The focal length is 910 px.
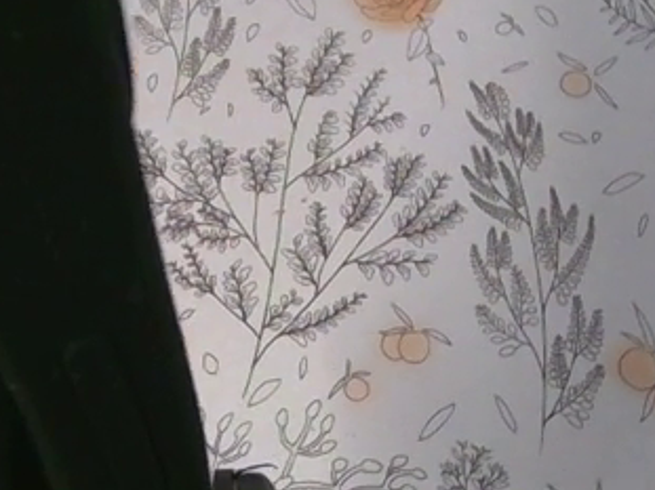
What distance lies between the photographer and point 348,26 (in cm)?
29.9

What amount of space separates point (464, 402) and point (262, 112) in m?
0.11

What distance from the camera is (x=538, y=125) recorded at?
291 millimetres

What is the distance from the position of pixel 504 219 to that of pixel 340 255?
1.94 inches

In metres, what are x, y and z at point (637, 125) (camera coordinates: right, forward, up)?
(0.091, 0.293, 0.037)

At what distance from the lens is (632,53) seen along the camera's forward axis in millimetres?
300

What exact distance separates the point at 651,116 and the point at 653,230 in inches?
1.45

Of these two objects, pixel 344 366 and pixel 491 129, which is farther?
pixel 491 129

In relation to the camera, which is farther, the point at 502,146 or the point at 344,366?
the point at 502,146

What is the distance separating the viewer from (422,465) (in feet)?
0.84

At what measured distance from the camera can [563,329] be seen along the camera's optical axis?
27.1cm

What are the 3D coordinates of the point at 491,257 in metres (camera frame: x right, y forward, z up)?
(0.046, 0.276, -0.003)

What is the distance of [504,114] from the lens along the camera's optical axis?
0.29 metres

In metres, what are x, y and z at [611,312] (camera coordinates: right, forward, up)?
(0.078, 0.273, -0.019)

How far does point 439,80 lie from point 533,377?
95 mm

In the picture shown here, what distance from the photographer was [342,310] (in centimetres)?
26.8

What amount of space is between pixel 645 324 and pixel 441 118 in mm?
83

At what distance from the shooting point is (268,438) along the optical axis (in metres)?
0.26

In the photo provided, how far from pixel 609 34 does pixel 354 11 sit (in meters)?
0.08

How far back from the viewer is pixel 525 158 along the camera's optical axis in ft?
0.94
